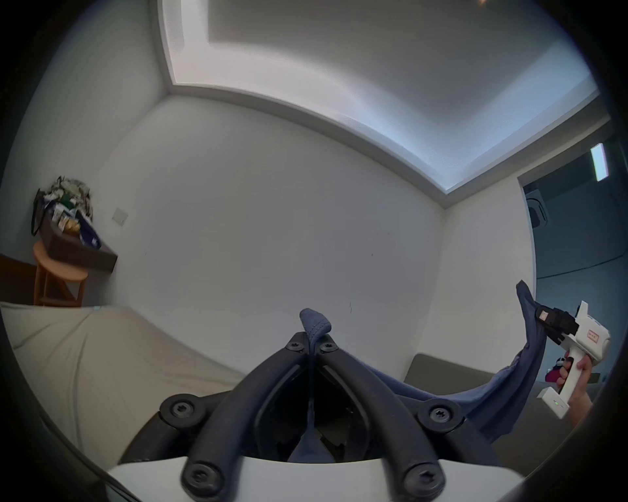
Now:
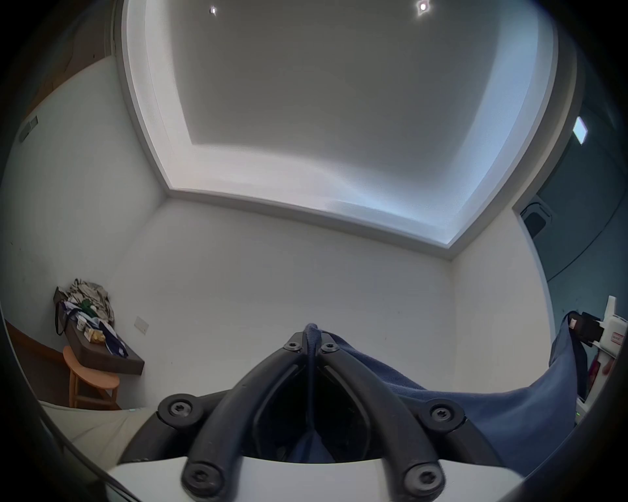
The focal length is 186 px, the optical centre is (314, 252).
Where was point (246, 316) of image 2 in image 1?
[235, 204]
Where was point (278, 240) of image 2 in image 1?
[282, 138]
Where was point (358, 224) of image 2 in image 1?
[366, 141]
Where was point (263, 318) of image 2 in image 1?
[253, 207]
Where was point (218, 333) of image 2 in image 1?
[202, 219]
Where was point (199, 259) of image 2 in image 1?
[194, 147]
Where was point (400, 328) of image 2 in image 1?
[388, 249]
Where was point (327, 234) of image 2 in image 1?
[333, 144]
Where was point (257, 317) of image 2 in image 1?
[247, 205]
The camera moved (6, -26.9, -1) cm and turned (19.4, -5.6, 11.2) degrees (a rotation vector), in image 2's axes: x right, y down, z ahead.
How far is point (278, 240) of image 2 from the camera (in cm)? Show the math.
Same point in image 1: (282, 138)
Lens distortion: too large to triangulate
Depth ≈ 152.9 cm
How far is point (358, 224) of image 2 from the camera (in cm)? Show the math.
Same point in image 1: (366, 141)
Lens distortion: too large to triangulate
Depth ≈ 150.4 cm
